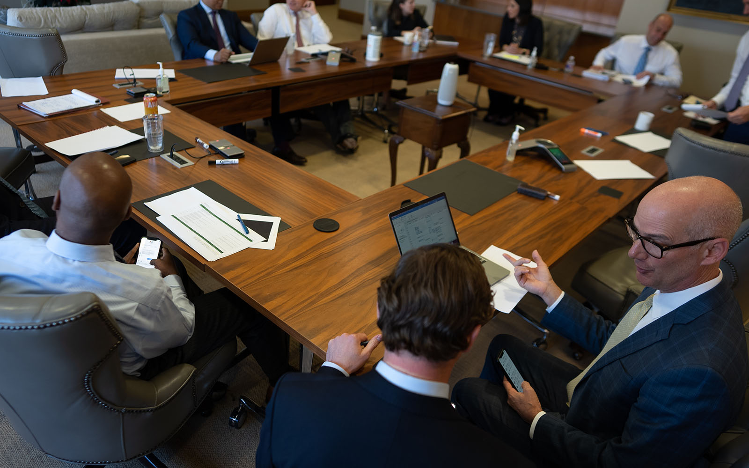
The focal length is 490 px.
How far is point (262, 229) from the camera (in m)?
1.837
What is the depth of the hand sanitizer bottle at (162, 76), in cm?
290.4
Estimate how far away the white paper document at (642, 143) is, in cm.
309.2
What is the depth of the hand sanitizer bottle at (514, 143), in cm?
263.3
